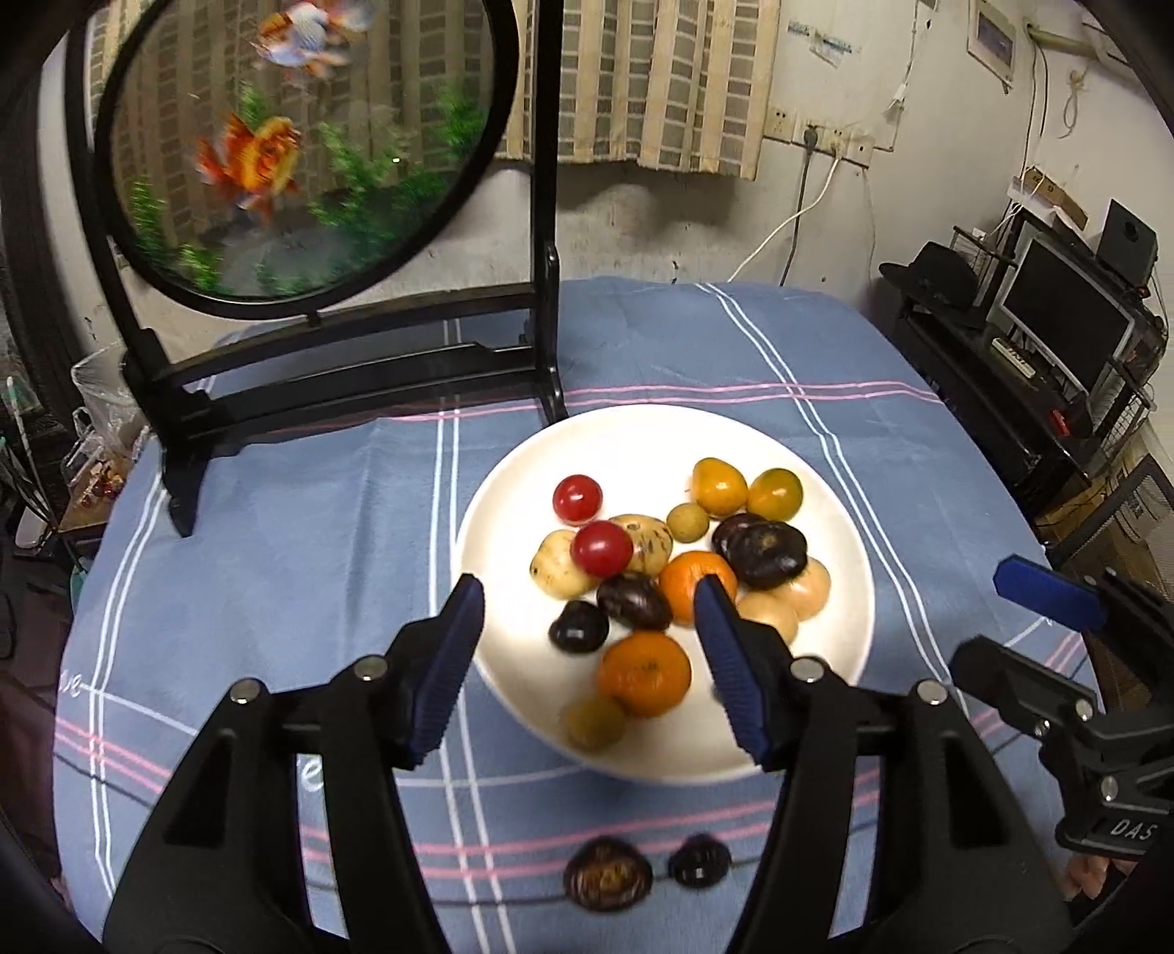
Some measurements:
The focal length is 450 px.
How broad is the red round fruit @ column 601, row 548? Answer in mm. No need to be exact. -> 30 millimeters
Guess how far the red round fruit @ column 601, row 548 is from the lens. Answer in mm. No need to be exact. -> 218 millimeters
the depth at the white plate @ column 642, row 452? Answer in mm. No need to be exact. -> 323 millimeters
